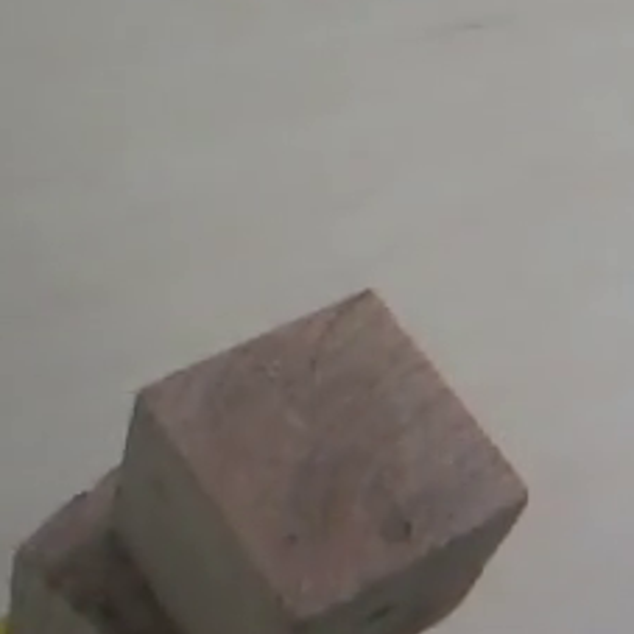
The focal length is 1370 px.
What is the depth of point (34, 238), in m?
0.468
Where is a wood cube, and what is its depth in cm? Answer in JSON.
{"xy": [317, 498], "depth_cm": 17.6}
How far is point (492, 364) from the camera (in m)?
0.489
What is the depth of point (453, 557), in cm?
18.5
